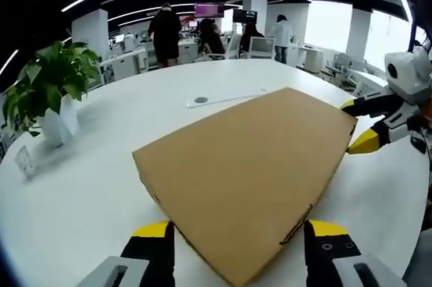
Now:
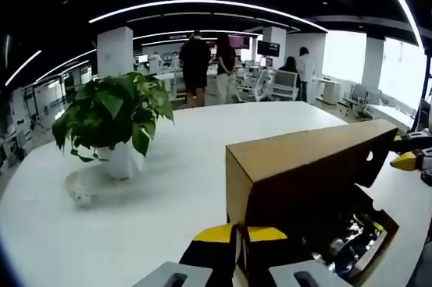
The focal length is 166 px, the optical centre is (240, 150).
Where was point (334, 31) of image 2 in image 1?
[318, 1]
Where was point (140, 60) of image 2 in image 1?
[116, 40]
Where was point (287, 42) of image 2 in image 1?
[268, 12]
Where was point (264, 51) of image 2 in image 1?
[240, 18]
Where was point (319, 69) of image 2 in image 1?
[301, 37]
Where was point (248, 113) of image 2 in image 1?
[199, 69]
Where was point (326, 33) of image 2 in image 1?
[309, 3]
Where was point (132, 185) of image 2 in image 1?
[66, 149]
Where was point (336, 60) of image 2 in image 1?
[319, 29]
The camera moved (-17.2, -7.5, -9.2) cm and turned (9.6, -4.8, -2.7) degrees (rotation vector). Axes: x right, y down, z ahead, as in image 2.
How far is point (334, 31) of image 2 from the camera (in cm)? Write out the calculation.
In image 1: (318, 1)
Lens distortion: too large to triangulate
Depth: about 393.3 cm
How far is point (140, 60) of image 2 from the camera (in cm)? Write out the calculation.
In image 1: (116, 40)
Lens distortion: too large to triangulate
Depth: about 463.5 cm
